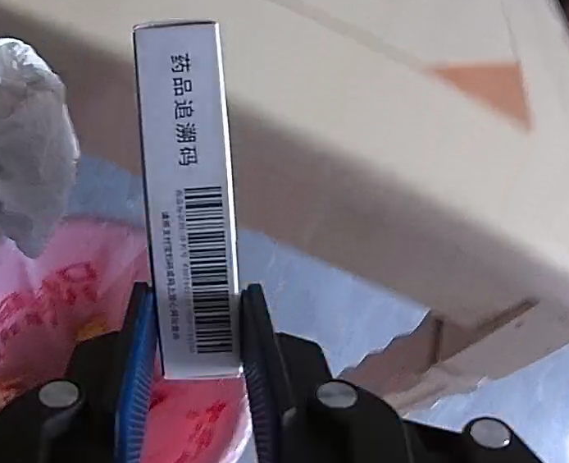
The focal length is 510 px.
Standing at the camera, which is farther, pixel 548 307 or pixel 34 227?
pixel 548 307

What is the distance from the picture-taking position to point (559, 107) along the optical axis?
0.39 m

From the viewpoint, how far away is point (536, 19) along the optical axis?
495mm

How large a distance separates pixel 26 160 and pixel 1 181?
11 millimetres

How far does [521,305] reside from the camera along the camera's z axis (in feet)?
1.08

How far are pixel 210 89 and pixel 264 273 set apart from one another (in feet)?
2.12

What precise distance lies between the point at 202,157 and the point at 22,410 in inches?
2.53

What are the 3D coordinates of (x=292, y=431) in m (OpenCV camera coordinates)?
(0.002, 0.032, 0.077)

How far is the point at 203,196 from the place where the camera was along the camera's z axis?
11.0 centimetres

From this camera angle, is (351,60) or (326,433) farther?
(351,60)

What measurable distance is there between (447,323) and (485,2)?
1.049ft

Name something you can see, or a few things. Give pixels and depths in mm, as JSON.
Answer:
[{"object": "narrow white medicine box", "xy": [188, 176], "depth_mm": 109}]

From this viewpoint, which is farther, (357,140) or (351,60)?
(351,60)

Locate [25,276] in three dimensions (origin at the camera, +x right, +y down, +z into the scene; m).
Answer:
(-0.217, 0.042, 0.389)

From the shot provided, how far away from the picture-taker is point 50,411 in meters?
0.07

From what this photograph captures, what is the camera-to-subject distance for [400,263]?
0.32m

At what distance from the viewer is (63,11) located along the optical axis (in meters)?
0.24

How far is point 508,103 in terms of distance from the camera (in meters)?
0.35
